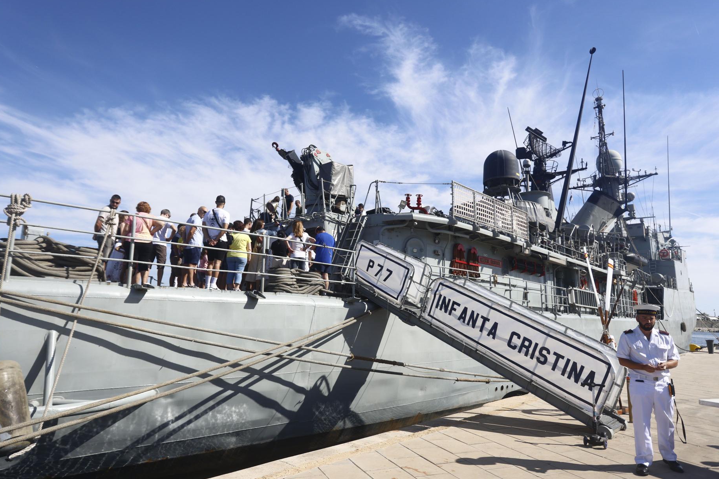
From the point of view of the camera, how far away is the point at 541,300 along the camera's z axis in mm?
10589

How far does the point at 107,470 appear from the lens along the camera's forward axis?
4.79 m

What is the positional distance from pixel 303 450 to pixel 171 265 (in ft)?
12.4

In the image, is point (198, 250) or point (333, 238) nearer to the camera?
point (198, 250)

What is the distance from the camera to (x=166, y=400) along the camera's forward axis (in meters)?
5.12

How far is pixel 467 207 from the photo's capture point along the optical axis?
1016 centimetres

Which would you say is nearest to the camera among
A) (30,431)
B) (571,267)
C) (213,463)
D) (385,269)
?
(30,431)

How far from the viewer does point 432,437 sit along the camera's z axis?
516cm

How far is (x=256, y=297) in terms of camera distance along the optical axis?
19.7ft

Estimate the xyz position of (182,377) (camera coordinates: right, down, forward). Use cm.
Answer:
(-196, 153, 470)

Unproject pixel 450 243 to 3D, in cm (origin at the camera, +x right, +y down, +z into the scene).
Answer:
(221, 10, 1036)

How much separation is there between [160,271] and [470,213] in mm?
7065

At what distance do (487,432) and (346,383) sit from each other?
7.61 ft

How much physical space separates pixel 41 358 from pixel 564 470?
542cm

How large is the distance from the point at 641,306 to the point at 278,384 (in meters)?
4.63

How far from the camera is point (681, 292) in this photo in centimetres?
2347

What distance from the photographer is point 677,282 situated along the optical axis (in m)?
23.6

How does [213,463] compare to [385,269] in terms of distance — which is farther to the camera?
[385,269]

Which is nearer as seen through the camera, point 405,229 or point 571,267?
point 405,229

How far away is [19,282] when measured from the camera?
4.51m

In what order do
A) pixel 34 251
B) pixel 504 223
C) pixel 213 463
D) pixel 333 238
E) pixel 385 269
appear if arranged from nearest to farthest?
1. pixel 34 251
2. pixel 213 463
3. pixel 385 269
4. pixel 333 238
5. pixel 504 223

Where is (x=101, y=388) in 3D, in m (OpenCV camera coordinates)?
(-2.87, 1.66, 4.72)

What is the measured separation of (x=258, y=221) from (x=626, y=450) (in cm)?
583
